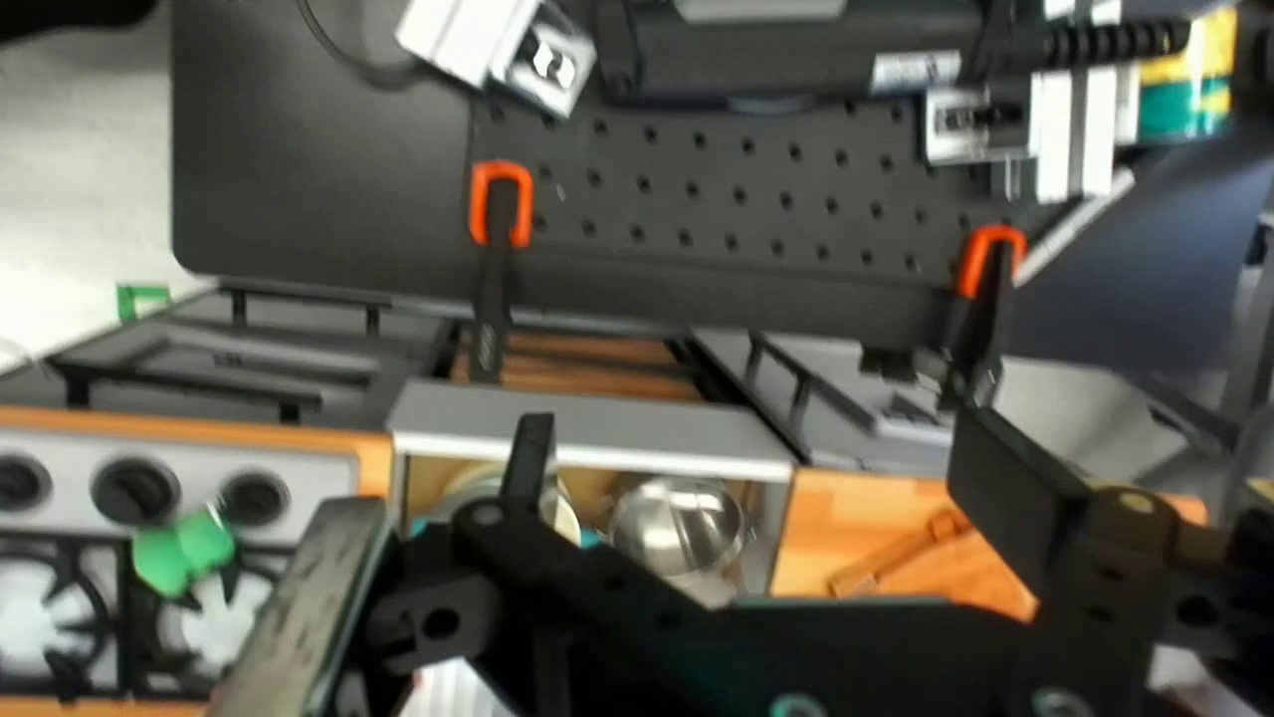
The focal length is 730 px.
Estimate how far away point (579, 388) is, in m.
0.855
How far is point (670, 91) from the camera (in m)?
0.344
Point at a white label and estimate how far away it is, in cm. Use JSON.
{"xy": [904, 71], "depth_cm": 34.0}
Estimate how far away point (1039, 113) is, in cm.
36.0
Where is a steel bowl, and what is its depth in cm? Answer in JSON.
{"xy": [679, 519], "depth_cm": 67.7}
